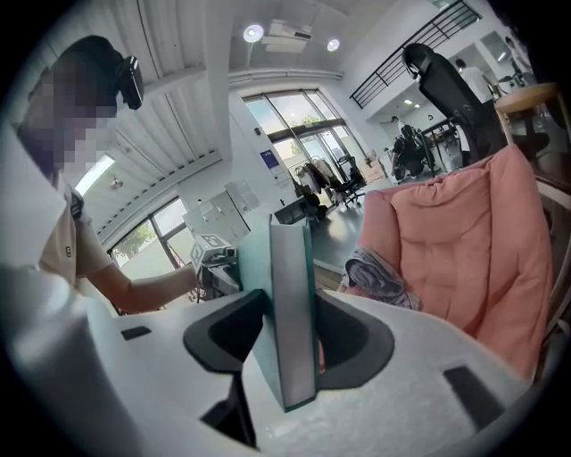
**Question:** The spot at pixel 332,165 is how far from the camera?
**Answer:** About 4.10 meters

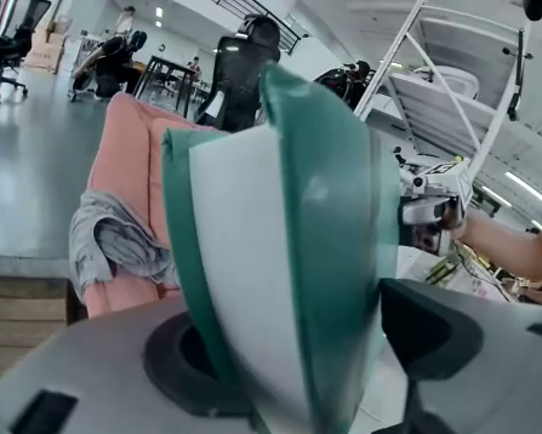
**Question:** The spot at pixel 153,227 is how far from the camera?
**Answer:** About 0.56 meters

